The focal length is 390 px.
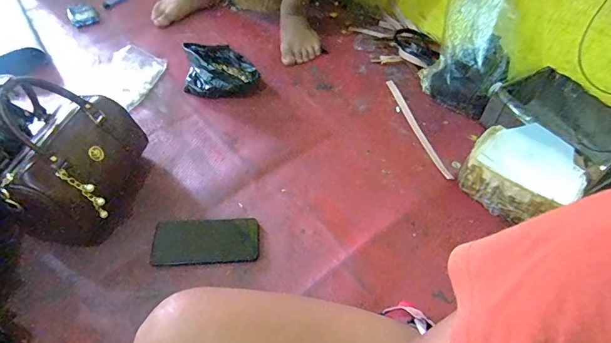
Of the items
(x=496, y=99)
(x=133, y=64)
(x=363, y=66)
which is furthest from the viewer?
(x=363, y=66)

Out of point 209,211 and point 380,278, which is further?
point 209,211

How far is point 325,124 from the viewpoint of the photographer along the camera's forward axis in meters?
0.855

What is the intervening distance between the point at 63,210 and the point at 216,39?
0.634m

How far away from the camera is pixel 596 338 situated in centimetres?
17.0

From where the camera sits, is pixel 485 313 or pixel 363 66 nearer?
pixel 485 313

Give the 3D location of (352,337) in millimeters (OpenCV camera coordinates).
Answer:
(47, 165, 392)

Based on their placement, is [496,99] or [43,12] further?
[43,12]

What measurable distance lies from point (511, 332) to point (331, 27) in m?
1.058

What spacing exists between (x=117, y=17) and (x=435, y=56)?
899 millimetres

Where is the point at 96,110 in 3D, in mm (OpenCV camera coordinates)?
(-338, -99, 634)

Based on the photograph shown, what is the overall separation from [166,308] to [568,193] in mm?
699

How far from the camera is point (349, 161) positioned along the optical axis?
78.6cm

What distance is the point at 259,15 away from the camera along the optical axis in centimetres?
116.5

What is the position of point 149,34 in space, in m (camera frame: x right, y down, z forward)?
(-0.425, -0.374, 1.073)

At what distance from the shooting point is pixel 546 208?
25.60 inches

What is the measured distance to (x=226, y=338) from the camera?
1.196ft

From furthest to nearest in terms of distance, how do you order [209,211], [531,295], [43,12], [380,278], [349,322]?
[43,12]
[209,211]
[380,278]
[349,322]
[531,295]

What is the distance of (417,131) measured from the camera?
86.3 centimetres

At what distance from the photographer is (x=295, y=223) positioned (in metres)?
0.680

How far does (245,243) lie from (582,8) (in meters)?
0.829

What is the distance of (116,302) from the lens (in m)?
0.585

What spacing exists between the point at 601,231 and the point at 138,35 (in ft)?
3.748
